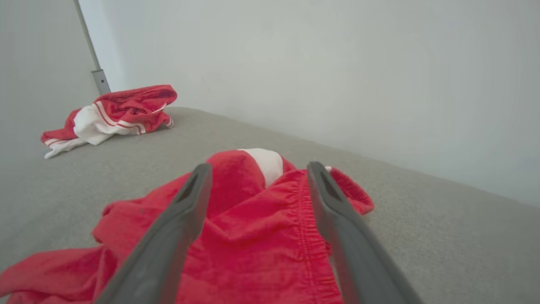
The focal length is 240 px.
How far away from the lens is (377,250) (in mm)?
67

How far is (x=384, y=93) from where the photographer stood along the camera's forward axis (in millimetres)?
478

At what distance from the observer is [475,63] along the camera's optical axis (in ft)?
1.244

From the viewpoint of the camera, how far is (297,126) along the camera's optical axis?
0.632m

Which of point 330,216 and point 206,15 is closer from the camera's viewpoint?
point 330,216

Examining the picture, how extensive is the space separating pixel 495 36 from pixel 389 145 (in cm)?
24.1

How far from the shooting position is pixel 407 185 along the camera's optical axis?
0.310 m

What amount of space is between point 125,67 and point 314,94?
0.913 meters

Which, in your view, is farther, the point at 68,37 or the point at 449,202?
the point at 68,37

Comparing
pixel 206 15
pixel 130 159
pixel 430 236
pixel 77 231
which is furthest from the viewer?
pixel 206 15

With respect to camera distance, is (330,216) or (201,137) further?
(201,137)

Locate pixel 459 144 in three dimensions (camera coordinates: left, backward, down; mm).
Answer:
(-349, -433, -14)

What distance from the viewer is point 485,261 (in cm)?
20.4

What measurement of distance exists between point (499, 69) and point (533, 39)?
5.2 cm

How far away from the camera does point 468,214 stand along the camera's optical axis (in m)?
0.260

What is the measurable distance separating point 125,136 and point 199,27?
41.7 cm

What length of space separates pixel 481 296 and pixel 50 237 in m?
0.425

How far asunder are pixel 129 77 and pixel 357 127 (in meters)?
1.011

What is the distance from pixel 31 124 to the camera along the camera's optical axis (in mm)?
860

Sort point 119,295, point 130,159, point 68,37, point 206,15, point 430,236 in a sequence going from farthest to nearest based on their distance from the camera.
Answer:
point 68,37 → point 206,15 → point 130,159 → point 430,236 → point 119,295

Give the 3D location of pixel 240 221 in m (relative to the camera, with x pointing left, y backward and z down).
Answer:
(0.025, -0.204, 0.060)

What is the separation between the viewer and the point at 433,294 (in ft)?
0.589

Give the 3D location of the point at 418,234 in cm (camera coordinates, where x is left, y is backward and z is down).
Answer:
(-15.0, -23.2, 8.3)
